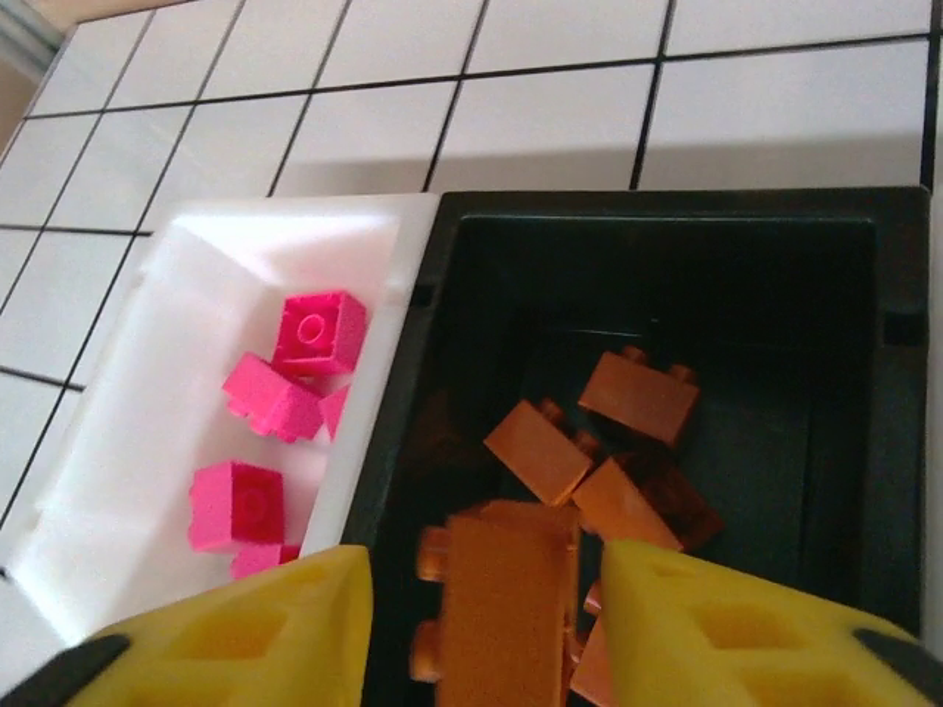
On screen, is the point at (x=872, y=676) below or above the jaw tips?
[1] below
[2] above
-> [1]
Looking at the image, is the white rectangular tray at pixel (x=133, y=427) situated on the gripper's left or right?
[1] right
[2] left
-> [2]
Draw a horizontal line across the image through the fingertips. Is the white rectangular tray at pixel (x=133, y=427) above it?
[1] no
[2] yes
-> [2]
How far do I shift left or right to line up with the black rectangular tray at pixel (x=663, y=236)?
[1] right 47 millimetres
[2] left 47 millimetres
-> [1]
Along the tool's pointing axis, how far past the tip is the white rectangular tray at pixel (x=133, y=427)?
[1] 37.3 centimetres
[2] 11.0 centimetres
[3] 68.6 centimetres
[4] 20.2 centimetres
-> [2]
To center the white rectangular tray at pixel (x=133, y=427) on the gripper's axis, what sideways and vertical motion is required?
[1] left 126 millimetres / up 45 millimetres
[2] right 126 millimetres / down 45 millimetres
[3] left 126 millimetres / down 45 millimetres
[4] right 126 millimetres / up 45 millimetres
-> [3]
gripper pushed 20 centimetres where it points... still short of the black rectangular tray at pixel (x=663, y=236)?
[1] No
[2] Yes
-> [1]
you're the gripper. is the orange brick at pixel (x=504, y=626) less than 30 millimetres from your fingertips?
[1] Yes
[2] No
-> [1]
